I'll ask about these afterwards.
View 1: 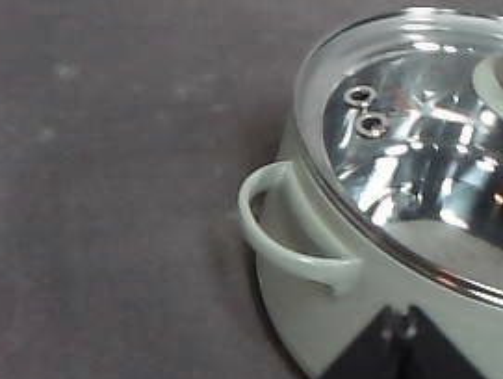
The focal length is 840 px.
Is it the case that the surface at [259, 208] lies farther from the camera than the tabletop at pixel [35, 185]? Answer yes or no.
no

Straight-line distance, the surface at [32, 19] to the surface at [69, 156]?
161 millimetres

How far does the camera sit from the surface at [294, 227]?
404 millimetres

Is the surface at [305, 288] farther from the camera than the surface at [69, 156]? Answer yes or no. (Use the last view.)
no

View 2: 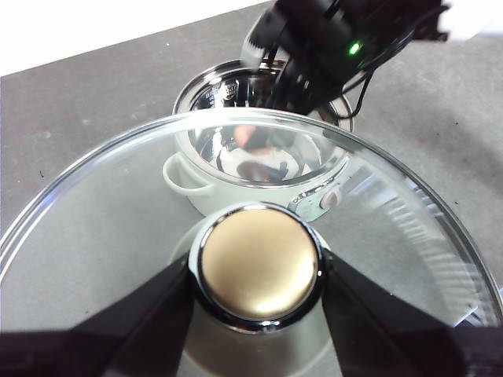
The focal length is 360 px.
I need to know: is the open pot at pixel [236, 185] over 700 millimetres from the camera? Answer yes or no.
no

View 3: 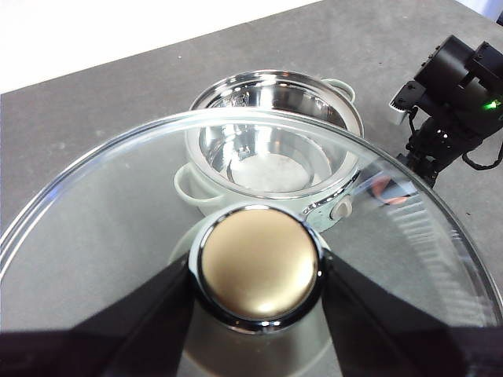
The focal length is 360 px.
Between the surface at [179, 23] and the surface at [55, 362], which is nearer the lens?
the surface at [55, 362]

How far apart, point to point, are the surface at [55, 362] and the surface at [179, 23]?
847 millimetres

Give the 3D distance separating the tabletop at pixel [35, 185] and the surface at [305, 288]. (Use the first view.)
217 millimetres

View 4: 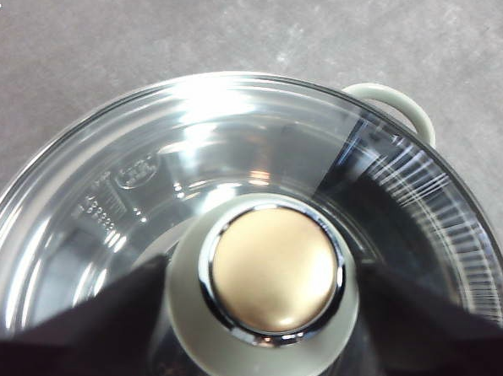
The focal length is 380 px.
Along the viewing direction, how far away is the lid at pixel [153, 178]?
221 millimetres

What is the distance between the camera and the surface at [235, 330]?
114 millimetres

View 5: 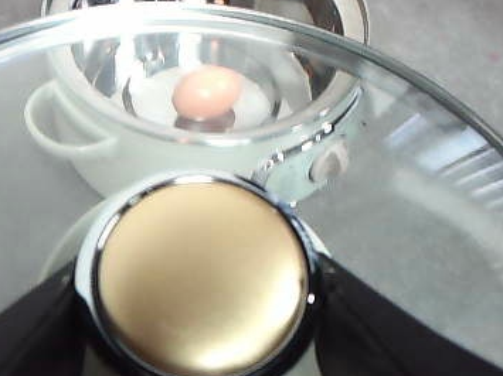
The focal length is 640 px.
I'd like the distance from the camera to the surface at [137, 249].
108 millimetres

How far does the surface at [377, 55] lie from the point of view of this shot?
195 millimetres

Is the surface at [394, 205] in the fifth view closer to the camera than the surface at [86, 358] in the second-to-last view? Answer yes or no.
no

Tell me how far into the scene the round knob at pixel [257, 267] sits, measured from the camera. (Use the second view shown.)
104 millimetres

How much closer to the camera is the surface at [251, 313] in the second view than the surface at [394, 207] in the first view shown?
439 millimetres

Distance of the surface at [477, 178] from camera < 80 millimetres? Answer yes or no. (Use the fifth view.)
no

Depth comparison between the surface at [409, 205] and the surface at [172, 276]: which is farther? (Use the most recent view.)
the surface at [409, 205]

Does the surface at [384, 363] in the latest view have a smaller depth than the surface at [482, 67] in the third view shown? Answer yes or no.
yes

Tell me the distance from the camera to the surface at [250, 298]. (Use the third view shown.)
100 millimetres

